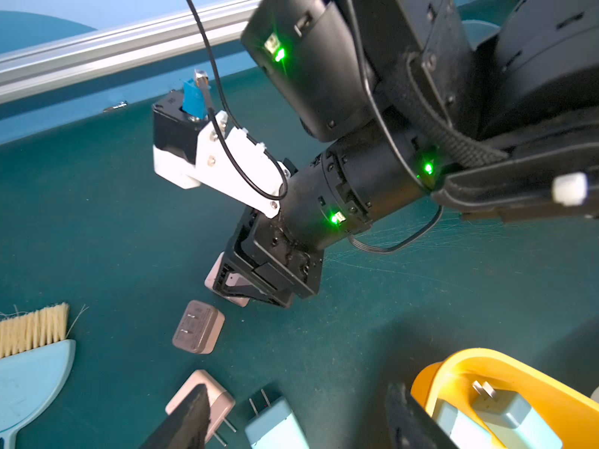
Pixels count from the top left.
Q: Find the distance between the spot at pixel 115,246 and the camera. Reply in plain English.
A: From where the picture was taken, the spot at pixel 115,246 is about 28.8 centimeters away.
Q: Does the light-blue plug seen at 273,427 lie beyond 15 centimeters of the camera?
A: Yes
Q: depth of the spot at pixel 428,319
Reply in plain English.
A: The spot at pixel 428,319 sits 26.3 centimeters from the camera.
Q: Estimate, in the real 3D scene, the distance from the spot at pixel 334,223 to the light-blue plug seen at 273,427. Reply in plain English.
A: distance from the spot at pixel 334,223 to the light-blue plug seen at 273,427 is roughly 17.2 centimeters
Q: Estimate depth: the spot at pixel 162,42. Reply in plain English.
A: Seen from the camera, the spot at pixel 162,42 lies at a depth of 34.1 centimeters.
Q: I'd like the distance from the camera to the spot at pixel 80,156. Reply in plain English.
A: The distance from the camera to the spot at pixel 80,156 is 33.6 centimeters.
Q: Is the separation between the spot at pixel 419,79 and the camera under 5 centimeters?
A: No
